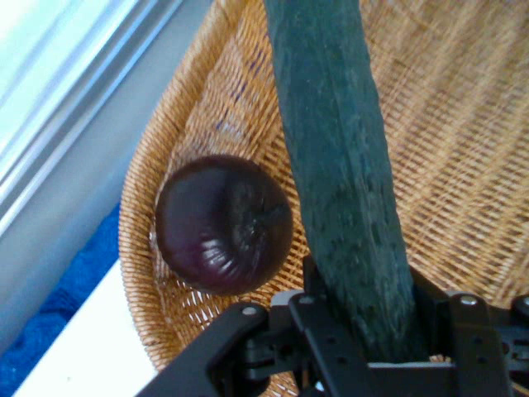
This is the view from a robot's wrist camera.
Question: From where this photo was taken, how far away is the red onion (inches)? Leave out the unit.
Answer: 10.3

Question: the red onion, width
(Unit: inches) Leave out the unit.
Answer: 3.0

